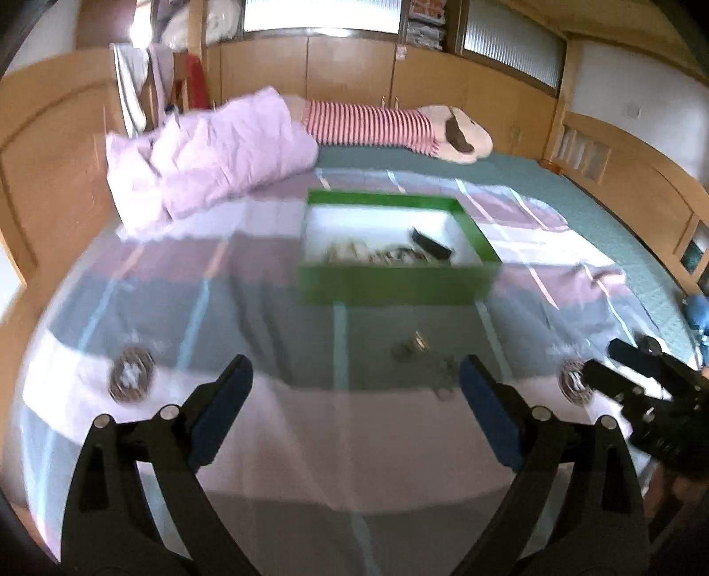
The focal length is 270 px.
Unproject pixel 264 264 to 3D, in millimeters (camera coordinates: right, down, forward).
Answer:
(-140, -26, 406)

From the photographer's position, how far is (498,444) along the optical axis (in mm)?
70

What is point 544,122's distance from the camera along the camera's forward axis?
1120 mm

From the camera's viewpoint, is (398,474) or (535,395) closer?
(398,474)

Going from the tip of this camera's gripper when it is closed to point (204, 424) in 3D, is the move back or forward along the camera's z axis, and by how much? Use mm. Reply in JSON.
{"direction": "back", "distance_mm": 63}

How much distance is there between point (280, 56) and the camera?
0.821 meters

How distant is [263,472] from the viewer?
196 millimetres

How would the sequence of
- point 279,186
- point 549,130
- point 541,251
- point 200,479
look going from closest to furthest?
point 200,479 < point 541,251 < point 279,186 < point 549,130

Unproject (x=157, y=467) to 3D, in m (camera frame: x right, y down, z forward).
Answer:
(-0.050, 0.047, 0.042)

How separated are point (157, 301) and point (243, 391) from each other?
0.335 m

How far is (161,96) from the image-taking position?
0.520 metres

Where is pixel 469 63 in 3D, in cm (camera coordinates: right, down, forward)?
(55.2, -104.9, 90.7)

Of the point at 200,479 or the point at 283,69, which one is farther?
the point at 283,69

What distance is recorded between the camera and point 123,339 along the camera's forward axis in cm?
26.8

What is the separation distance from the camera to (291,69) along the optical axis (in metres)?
0.874

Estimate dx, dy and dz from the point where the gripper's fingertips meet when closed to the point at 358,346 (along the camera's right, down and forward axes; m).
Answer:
(0.005, 0.042, 0.184)

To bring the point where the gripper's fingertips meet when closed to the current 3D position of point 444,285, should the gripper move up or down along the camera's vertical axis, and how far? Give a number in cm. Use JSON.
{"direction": "up", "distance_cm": 3.0}

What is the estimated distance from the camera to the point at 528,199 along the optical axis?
2.315 ft

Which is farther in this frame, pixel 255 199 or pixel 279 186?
pixel 279 186

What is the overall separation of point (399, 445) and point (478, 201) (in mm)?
636

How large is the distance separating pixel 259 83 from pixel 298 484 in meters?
1.296

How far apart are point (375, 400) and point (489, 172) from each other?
96.6 centimetres

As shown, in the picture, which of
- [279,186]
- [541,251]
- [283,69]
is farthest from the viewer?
[283,69]

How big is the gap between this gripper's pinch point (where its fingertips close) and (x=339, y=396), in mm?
161

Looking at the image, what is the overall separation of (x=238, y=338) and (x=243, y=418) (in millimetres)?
102

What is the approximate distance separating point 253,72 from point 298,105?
1.099 feet

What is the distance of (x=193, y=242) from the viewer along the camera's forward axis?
1.422ft
